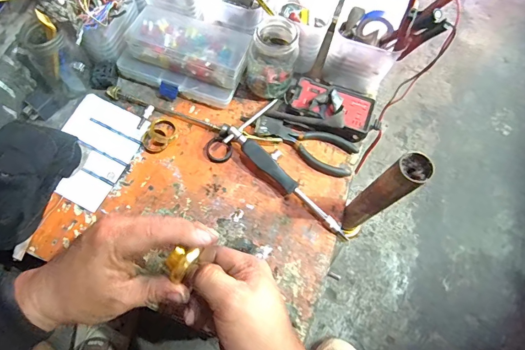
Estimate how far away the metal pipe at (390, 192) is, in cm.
37.8
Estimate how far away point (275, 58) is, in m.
0.437
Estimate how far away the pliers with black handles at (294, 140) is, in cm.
47.4
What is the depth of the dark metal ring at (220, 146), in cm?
47.0
